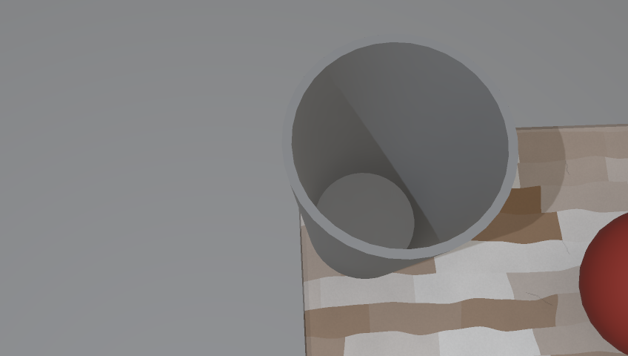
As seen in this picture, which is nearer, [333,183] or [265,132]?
[333,183]

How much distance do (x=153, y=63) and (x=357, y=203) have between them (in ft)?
3.518

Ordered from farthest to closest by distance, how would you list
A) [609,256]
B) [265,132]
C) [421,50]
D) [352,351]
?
1. [265,132]
2. [352,351]
3. [609,256]
4. [421,50]

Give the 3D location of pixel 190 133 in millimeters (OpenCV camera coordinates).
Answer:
(-217, -78, 1302)

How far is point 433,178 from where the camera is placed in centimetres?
29.9

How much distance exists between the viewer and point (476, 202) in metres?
0.244

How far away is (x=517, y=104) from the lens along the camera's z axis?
4.395ft

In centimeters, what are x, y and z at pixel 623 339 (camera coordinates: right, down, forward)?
(12.1, 6.3, 28.8)

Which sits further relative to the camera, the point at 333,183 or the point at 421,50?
the point at 333,183

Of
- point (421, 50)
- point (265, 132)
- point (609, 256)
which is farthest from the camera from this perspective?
point (265, 132)

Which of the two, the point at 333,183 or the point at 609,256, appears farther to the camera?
the point at 333,183

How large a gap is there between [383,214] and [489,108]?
0.349 feet

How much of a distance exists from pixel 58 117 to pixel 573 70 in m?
0.934

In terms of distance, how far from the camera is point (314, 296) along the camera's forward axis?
32.6 cm

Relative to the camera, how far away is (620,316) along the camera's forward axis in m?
0.284

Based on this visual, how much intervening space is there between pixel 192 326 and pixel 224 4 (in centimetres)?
59.1

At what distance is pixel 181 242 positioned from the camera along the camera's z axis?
4.094ft

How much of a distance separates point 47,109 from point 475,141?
118.2 cm

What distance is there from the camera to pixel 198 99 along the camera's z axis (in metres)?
1.320

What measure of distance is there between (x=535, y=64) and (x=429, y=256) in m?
1.227

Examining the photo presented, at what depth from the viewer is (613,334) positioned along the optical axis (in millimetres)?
292

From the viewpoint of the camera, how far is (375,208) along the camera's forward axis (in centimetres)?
33.3

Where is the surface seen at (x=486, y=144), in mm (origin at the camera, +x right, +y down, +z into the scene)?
(57, -11, 245)
